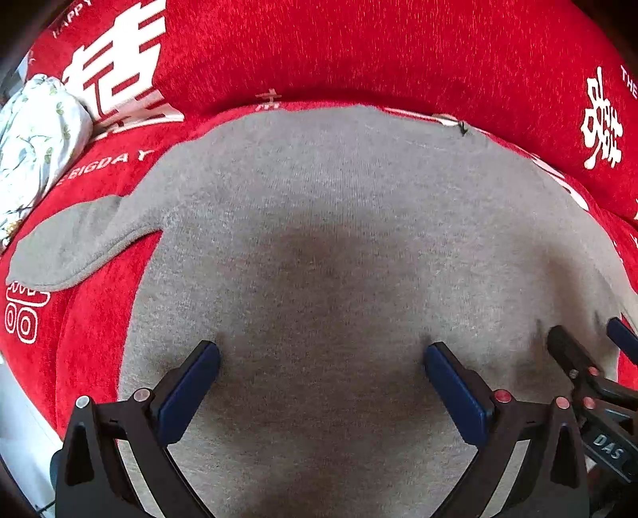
Could you estimate how far the small grey knit sweater located at 339,223 is from the camera? No need to be exact. Tell me briefly.
Answer:
Maybe 0.15 m.
depth of pixel 260,405
No need to be exact. Answer in a sentence.
Answer:
That's 0.10 m.
Camera-wise, pixel 228,161 or pixel 466,120, which is closer? Answer in a sentence.
Answer:
Pixel 228,161 is nearer the lens.
What's the depth of pixel 190,331 in this frame? No need to be exact. Tell me briefly.
Answer:
0.11 m or so.
What distance separates pixel 190,331 from the small grey knit sweater located at 339,223? No need to be exact. Tell me briefly.
Answer:
Around 0.11 m.
